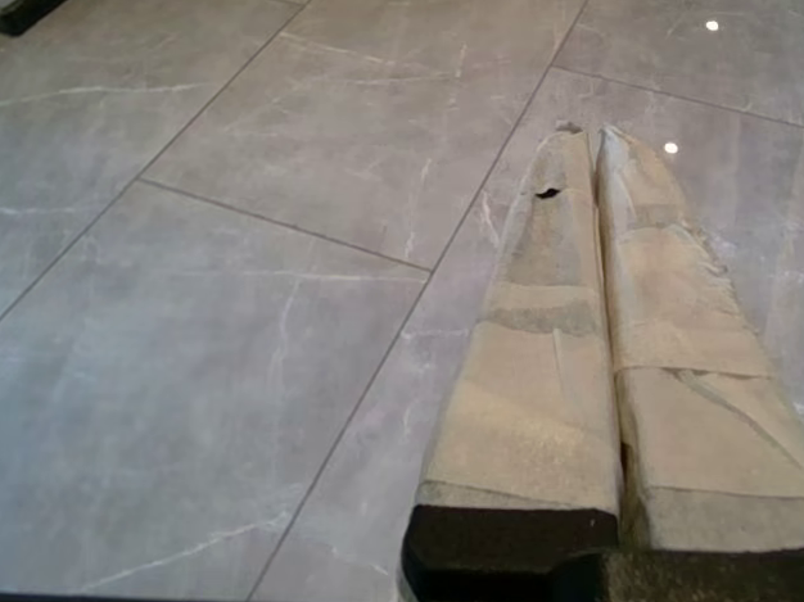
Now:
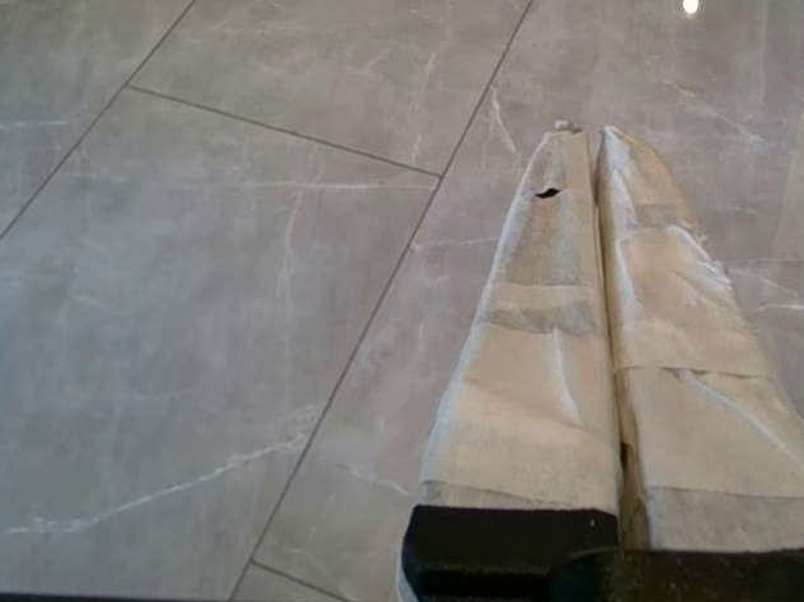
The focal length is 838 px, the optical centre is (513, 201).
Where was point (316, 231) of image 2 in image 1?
[310, 318]
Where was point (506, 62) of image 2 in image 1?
[496, 169]
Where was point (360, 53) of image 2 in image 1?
[359, 157]
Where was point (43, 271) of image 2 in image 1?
[42, 348]
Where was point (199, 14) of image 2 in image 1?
[211, 117]
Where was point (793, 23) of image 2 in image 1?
[762, 143]
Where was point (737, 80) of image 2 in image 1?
[711, 192]
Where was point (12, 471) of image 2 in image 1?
out of view
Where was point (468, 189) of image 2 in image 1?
[457, 283]
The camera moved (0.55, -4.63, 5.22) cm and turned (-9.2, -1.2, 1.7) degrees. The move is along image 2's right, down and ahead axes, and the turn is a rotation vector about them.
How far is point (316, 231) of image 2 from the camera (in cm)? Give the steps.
In image 1: (310, 318)
Lens distortion: small
Without the rotation = (310, 318) rotated by (9.2, 1.2, -1.7) degrees = (332, 188)
Parallax in y = 188 - 231 = -43 px
Pixels from centre = 188 - 201 = -13 px
Depth = (focal length * move down - pixels from centre * move ahead) / parallax = (838 * (-4.63) - (-13) * 5.22) / (-43) = (-3879.94 - (-67.86)) / (-43) = -3812.08 / (-43) = 88.7 cm
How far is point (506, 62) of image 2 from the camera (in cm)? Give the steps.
In image 1: (496, 169)
Lens distortion: small
Without the rotation = (496, 169) rotated by (9.2, 1.2, -1.7) degrees = (510, 33)
Parallax in y = 33 - 62 = -29 px
Pixels from centre = 33 - 201 = -168 px
Depth = (focal length * move down - pixels from centre * move ahead) / parallax = (838 * (-4.63) - (-168) * 5.22) / (-29) = (-3879.94 - (-876.96)) / (-29) = -3002.98 / (-29) = 103.6 cm
